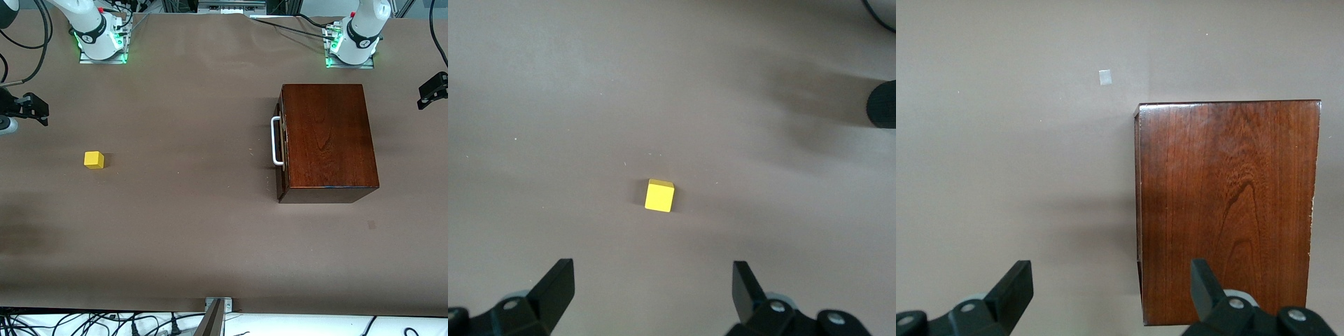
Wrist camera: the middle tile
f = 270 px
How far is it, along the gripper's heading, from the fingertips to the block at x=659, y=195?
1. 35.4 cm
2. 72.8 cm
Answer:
1.
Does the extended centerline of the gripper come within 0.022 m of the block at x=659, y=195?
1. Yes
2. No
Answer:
2.
